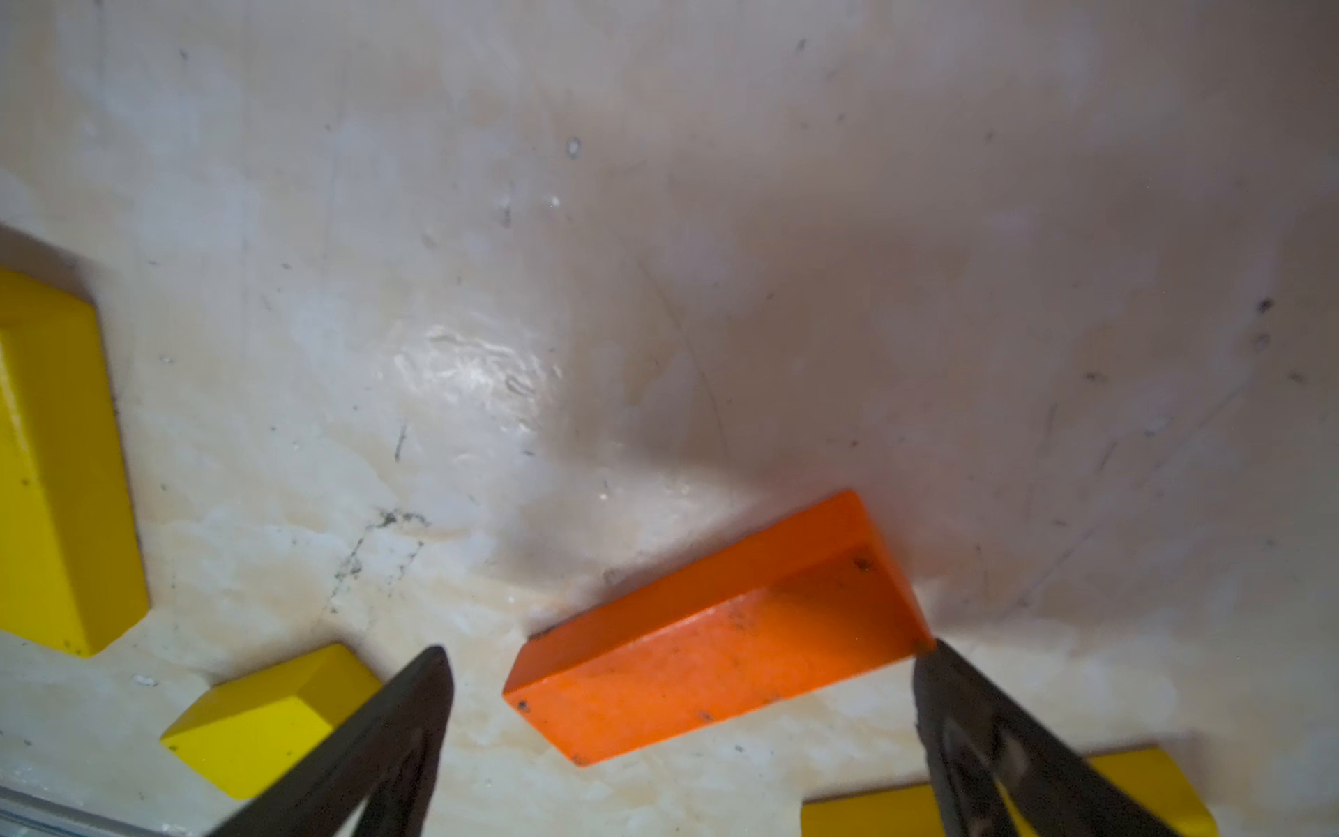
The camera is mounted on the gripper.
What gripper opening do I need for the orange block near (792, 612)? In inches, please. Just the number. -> 1.2
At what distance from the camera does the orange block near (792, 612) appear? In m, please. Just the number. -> 0.087
